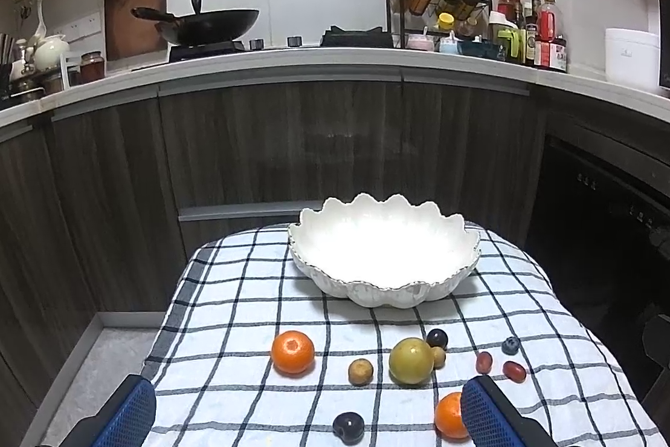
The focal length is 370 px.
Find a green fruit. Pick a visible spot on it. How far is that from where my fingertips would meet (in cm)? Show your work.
Where the fingertips would meet: at (307, 369), depth ~ 13.1 cm
Green fruit: at (411, 361), depth ~ 35.1 cm
Forward = object depth - fingertip depth = 35.1 - 13.1 = 22.0 cm
Right of the fingertips ~ 10.2 cm
Down from the fingertips ~ 5.3 cm
Straight-line distance = sqrt(forward**2 + right**2 + down**2) = sqrt(22.0**2 + 10.2**2 + 5.3**2) = 24.8 cm
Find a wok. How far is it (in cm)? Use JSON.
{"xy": [197, 25], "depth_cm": 82.9}
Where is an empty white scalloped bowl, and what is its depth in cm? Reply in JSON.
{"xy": [382, 256], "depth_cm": 58.7}
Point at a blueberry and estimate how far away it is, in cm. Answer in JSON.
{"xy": [512, 345], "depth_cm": 38.4}
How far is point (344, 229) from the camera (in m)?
0.621
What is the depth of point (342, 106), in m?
0.801
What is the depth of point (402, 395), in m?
0.352
